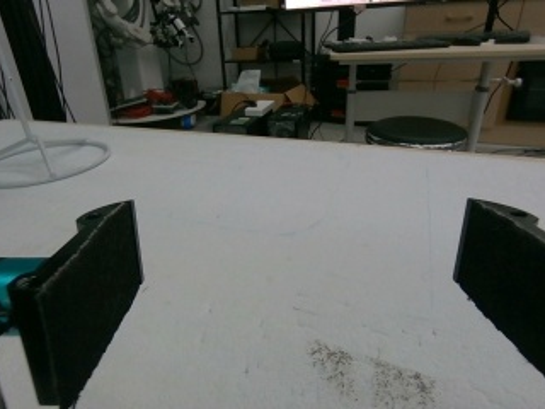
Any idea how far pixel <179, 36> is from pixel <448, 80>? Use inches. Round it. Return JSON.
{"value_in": 75}
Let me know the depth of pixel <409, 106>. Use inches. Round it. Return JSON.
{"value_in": 68}
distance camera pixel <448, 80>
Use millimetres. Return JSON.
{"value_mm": 2141}
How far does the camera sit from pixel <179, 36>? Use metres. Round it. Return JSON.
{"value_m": 2.78}
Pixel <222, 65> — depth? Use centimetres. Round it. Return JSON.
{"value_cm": 302}
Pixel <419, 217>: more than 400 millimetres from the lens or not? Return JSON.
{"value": false}
